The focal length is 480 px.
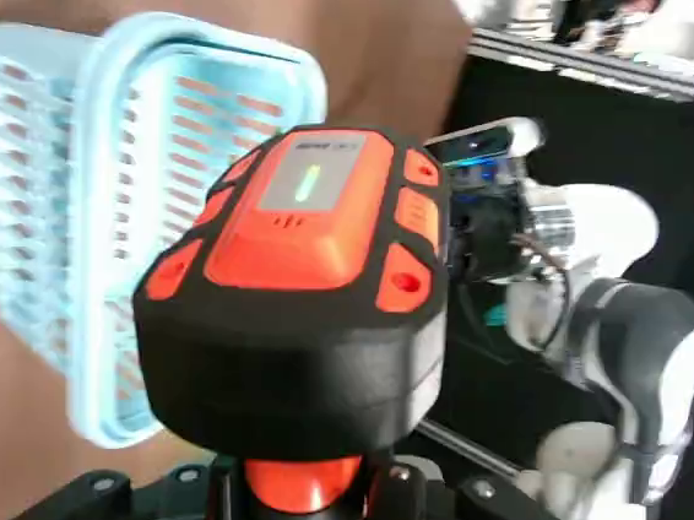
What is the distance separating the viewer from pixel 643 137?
1177 mm

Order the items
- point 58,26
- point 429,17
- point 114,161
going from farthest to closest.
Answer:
point 429,17 > point 58,26 > point 114,161

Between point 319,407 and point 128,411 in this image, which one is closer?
point 319,407

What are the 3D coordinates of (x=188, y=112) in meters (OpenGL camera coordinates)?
(-0.160, 0.149, -0.482)

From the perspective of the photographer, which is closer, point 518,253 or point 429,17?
point 518,253

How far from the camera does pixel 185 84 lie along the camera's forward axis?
1.553ft

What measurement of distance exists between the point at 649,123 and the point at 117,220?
47.89 inches

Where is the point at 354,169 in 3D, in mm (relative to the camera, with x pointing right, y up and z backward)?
(2, 22, -117)

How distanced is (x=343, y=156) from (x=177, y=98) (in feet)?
1.378

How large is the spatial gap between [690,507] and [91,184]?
1.626 m

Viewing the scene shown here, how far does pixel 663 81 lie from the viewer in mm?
1136

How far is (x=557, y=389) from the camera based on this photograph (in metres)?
1.367

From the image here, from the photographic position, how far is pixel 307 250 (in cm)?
8.9

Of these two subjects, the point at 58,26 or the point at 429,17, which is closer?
the point at 58,26

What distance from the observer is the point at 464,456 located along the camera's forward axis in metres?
1.498

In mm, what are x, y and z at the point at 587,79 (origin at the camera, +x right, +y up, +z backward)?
(610, 458, -1221)

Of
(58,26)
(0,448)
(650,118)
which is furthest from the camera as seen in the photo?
(650,118)

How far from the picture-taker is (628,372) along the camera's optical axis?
1.249 feet

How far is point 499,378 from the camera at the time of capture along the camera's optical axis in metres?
1.435

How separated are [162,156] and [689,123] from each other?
119.8 centimetres

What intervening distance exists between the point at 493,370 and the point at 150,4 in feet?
4.287

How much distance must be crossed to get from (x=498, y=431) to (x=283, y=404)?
5.105 feet

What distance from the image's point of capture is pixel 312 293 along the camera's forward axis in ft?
0.280
